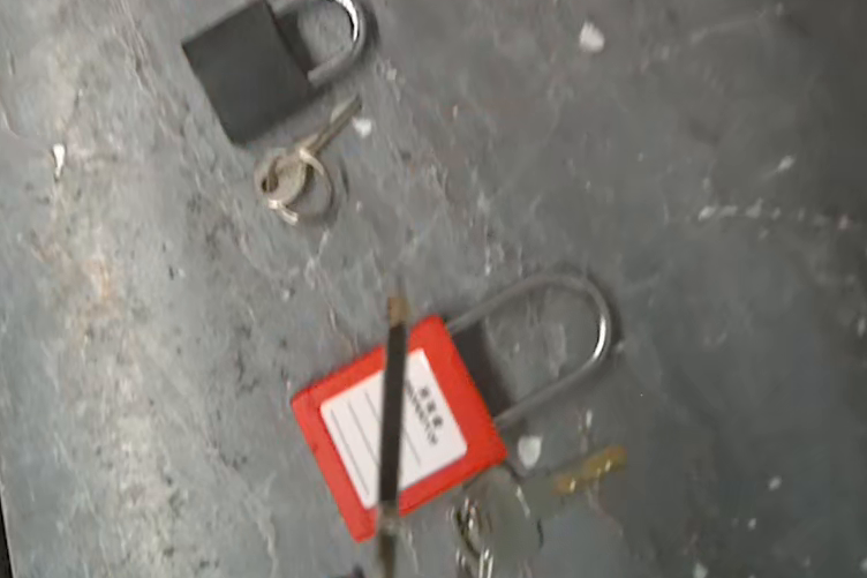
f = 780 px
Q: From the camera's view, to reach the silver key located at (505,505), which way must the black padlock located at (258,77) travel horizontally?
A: right
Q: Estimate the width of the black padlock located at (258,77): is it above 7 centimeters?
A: no
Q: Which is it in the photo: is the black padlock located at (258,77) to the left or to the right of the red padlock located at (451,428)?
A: left
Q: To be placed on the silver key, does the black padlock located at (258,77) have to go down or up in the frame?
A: down
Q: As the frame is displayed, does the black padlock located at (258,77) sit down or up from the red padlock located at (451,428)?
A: up
